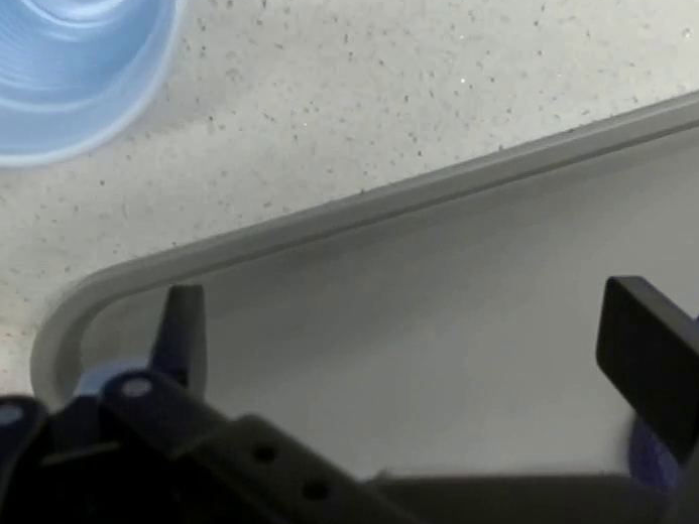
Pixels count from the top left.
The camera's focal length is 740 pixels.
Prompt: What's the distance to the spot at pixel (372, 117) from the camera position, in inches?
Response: 12.5 inches

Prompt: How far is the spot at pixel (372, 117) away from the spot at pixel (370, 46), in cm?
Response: 3.0 centimetres

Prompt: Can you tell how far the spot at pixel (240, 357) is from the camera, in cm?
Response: 35.8 centimetres

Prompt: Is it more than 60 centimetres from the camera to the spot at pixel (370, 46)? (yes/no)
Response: no

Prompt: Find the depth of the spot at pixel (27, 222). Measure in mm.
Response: 310 millimetres

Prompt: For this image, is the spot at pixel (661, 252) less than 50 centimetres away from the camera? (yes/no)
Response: yes

